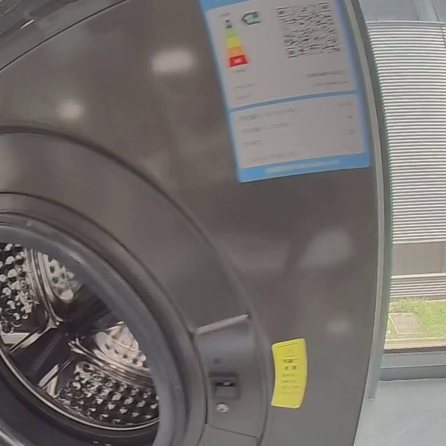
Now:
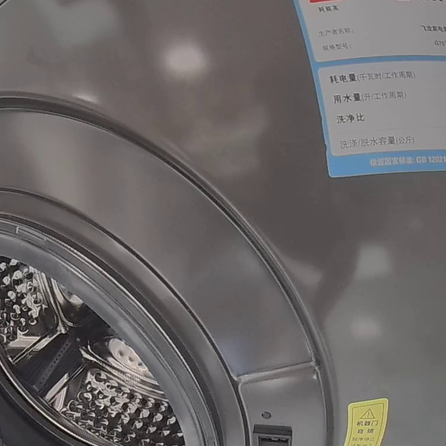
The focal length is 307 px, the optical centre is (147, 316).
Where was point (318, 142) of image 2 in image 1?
[233, 159]
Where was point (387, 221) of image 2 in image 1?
[283, 209]
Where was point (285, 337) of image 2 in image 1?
[223, 297]
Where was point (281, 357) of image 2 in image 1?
[223, 314]
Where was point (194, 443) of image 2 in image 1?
[164, 391]
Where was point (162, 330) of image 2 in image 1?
[136, 296]
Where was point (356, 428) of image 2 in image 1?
[283, 366]
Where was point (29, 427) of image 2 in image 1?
[23, 406]
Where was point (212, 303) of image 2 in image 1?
[171, 273]
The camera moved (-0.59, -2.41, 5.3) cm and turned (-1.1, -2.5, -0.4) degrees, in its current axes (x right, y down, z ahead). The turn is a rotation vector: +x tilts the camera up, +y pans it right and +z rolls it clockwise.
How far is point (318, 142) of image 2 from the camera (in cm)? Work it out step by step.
Match in image 1: (233, 159)
Lens distortion: too large to triangulate
Depth by eye ≈ 8.4 cm
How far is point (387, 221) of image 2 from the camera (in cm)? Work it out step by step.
Match in image 1: (283, 209)
Lens distortion: too large to triangulate
Depth by eye ≈ 8.5 cm
